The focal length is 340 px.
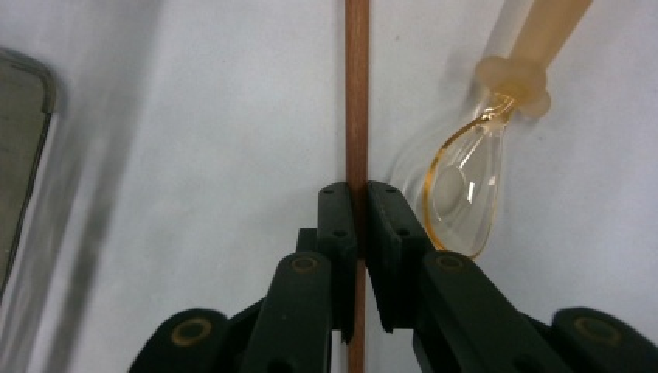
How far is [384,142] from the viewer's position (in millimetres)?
108

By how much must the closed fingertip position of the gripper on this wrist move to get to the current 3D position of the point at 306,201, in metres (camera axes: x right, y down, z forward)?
(-0.017, -0.003, -0.004)

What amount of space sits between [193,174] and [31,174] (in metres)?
0.048

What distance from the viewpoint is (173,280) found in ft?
0.364

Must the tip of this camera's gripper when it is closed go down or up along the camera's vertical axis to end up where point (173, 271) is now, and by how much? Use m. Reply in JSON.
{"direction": "down", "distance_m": 0.020}

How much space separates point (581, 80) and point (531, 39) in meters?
0.023

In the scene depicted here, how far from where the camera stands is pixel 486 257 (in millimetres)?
112

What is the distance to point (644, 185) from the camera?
11.1cm

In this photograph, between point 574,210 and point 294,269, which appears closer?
point 294,269

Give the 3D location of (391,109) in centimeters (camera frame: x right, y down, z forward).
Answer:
(2.0, -2.5, 10.8)

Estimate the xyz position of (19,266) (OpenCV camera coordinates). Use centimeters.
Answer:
(-10.0, 2.6, 10.8)

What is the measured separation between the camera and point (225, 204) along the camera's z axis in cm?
10.9

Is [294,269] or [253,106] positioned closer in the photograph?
[294,269]

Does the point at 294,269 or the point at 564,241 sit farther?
the point at 564,241

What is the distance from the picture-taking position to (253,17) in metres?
0.105

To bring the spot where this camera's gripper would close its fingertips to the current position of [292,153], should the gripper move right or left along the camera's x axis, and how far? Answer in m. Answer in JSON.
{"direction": "left", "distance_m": 0.021}

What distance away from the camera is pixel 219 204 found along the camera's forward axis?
0.359 feet

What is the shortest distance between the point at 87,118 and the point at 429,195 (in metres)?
0.112

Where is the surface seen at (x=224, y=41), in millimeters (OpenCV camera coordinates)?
(-33, -46, 105)

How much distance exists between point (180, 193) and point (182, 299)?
3.5 centimetres

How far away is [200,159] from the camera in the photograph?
108 mm

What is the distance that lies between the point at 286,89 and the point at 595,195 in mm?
107

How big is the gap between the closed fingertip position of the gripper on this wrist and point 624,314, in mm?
98

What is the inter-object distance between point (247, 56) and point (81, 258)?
0.280 ft

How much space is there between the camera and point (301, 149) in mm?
108
